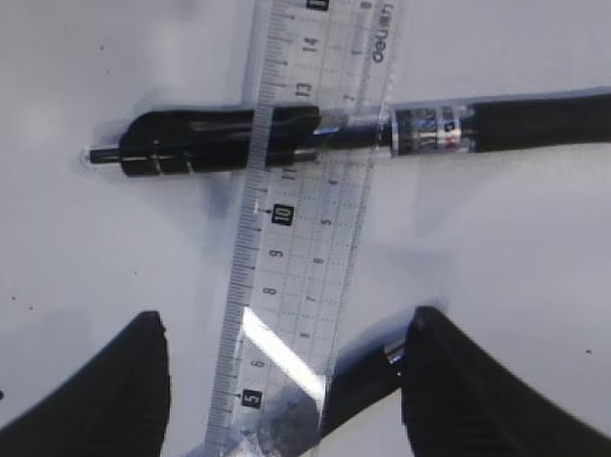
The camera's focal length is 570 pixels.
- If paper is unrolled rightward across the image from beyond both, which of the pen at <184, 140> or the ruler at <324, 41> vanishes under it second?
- the ruler
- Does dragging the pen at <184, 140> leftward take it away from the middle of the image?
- yes
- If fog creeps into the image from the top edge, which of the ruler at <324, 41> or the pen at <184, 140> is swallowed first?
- the ruler
